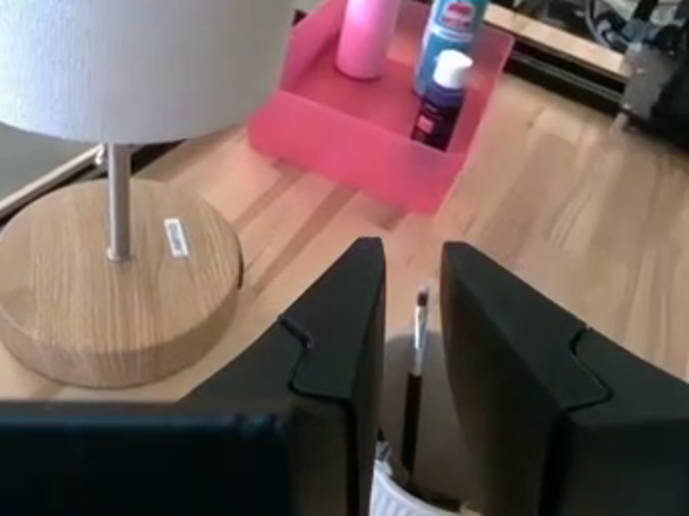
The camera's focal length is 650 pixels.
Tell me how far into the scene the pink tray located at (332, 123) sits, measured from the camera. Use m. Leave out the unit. 0.496
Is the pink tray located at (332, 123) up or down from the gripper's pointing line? down
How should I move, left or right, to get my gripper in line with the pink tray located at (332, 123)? left
